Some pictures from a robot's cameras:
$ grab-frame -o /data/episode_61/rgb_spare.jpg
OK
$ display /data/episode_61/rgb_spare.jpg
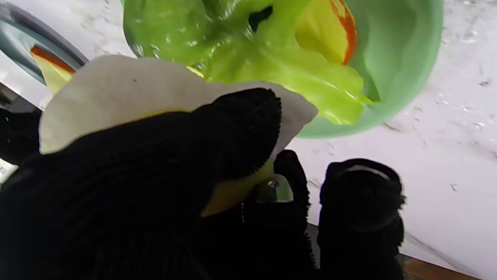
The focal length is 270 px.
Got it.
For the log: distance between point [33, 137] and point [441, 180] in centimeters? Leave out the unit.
43.1
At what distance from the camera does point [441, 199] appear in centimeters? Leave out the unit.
25.1
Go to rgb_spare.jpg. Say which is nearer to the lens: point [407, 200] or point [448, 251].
point [407, 200]
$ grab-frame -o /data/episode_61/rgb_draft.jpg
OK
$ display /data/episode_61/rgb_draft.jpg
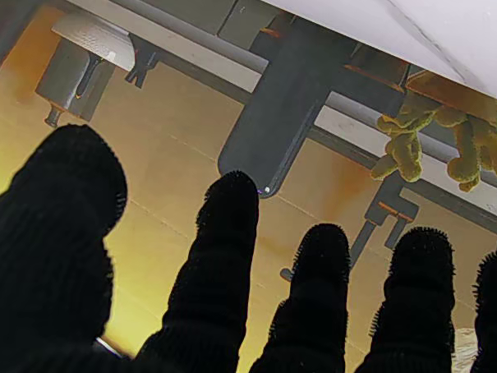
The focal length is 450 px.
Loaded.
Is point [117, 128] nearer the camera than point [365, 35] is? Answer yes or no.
No.
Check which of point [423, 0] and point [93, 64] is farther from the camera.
point [93, 64]
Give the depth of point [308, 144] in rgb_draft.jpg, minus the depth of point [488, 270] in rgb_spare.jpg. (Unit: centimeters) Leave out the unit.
18.4
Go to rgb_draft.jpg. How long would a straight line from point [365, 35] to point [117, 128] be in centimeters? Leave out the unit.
35.3
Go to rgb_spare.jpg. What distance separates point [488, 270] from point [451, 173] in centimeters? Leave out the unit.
22.3
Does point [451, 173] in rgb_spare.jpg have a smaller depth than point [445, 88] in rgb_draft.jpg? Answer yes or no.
Yes.
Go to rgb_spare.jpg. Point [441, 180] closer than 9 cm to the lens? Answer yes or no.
No.
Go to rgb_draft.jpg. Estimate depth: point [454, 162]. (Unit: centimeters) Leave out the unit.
45.4
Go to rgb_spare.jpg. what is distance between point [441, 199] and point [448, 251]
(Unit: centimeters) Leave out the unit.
14.5
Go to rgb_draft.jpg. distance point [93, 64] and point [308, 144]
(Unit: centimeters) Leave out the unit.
33.6
